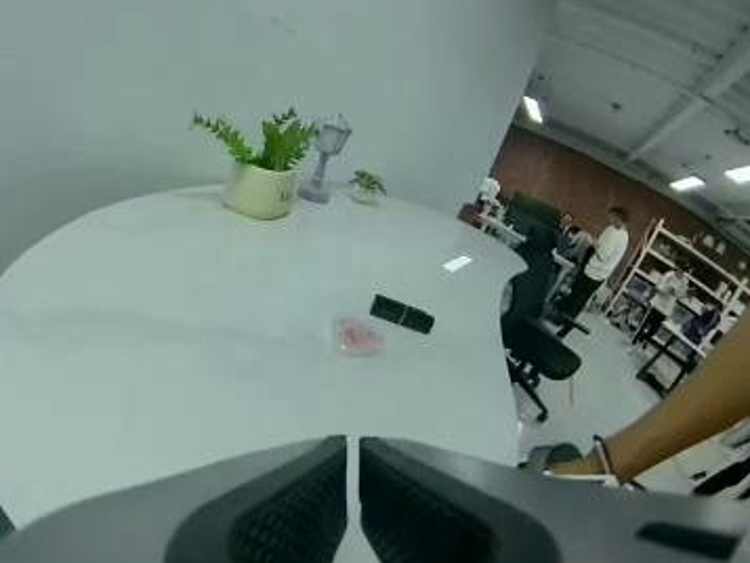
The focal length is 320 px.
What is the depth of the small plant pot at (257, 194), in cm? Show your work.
Actual size: about 10.7 cm
Edge pixels: (226, 189), (293, 197)
Size in the image = sqrt((293 - 226)^2 + (197 - 189)^2) = 67 px
Distance from the camera = focal length * actual size / size in the image = 320 * 10.7 / 67 = 51.1 cm
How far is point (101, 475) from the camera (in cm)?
12.8
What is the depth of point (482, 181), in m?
2.027
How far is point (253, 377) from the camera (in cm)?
22.8
